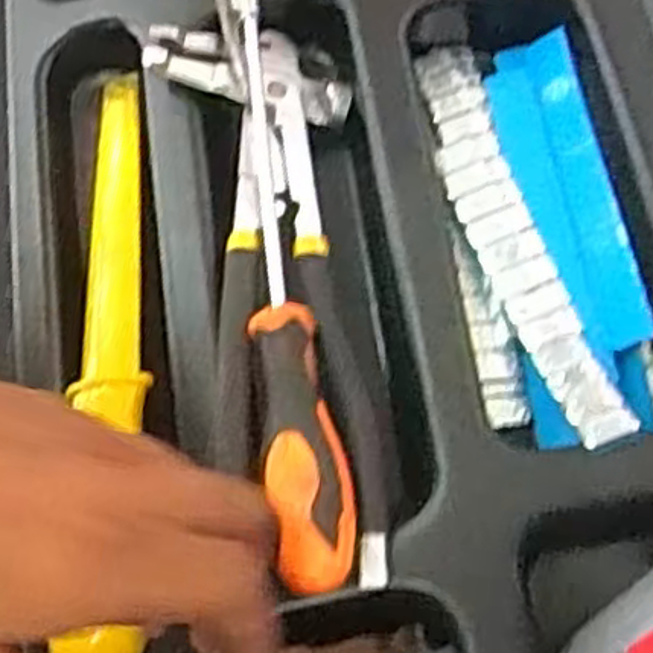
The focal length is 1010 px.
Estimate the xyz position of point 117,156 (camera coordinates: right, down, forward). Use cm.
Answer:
(-9.3, -7.6, 44.8)

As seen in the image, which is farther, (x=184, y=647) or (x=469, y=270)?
(x=469, y=270)

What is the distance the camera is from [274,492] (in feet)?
1.060

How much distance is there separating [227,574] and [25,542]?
0.192 feet

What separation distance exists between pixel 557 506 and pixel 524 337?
0.066 metres

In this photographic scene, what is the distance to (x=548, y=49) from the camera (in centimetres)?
42.4

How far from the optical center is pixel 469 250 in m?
0.397

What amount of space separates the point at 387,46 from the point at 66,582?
266 mm

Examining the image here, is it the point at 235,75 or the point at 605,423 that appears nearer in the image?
the point at 605,423

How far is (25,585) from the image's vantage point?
23.0 cm

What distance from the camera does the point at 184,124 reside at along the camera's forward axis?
0.420 m

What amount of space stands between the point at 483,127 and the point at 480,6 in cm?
5.5

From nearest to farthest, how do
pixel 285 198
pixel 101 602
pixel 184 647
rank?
pixel 101 602, pixel 184 647, pixel 285 198

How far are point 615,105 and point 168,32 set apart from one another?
0.184 meters

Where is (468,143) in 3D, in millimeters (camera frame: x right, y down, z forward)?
(57, -74, 409)

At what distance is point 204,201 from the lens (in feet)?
1.342

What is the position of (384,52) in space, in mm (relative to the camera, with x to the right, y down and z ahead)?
(24, -113, 416)

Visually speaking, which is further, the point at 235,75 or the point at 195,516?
the point at 235,75

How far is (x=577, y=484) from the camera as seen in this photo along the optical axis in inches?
13.71

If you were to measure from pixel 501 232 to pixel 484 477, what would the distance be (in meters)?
0.098

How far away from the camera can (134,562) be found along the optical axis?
24.4 cm

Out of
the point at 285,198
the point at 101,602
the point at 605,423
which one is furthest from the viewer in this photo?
the point at 285,198

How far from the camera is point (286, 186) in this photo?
394 millimetres
